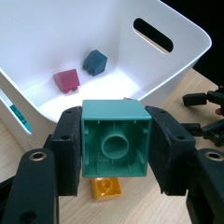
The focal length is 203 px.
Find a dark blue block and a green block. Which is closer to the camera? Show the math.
Dark blue block: pixel (95, 62), depth ~ 36.9 cm
Green block: pixel (115, 140), depth ~ 10.3 cm
Comparison: 10.3 < 36.9
Closer: green block
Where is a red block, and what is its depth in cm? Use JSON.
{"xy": [66, 80], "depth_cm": 32.9}
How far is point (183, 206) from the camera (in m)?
0.28
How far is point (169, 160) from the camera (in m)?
0.07
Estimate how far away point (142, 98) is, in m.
0.17
